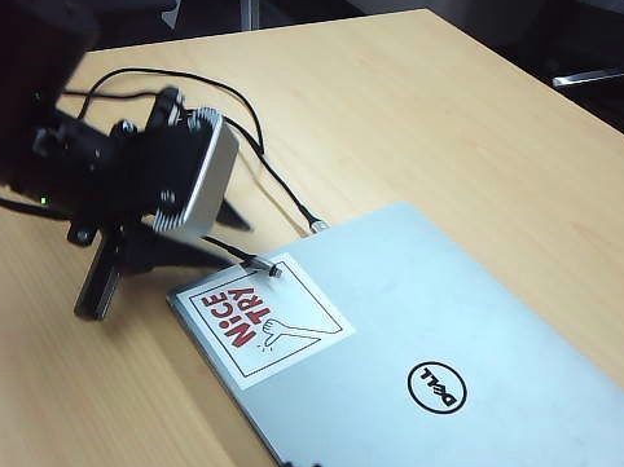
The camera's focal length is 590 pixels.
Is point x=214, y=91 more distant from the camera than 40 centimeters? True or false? true
